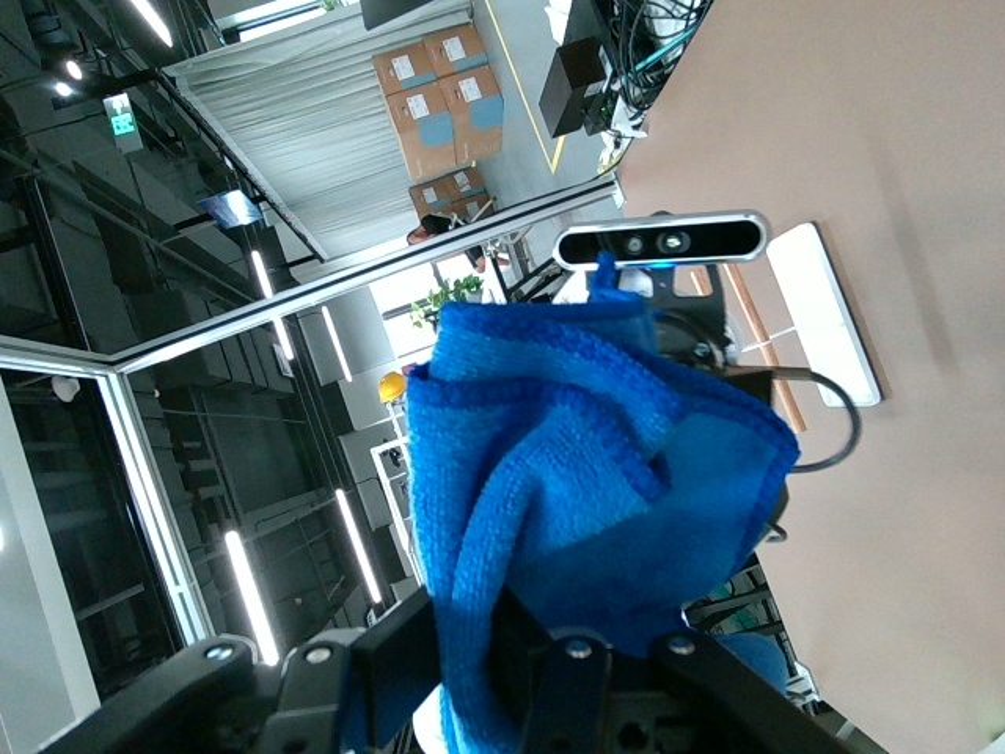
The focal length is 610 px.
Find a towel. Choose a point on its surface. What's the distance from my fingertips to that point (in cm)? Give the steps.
Where the fingertips would meet: pixel (466, 600), depth ≈ 16.4 cm
Towel: pixel (594, 478), depth ≈ 12.2 cm
Ahead = object depth - fingertip depth = 12.2 - 16.4 = -4.2 cm
Right of the fingertips ≈ 2.8 cm
Down from the fingertips ≈ -4.0 cm
Distance = sqrt(ahead^2 + right^2 + down^2) = sqrt((-4.2)^2 + 2.8^2 + (-4.0)^2) = 6.4 cm
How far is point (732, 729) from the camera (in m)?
0.09
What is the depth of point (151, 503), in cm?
153.4
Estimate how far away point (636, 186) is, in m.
1.19
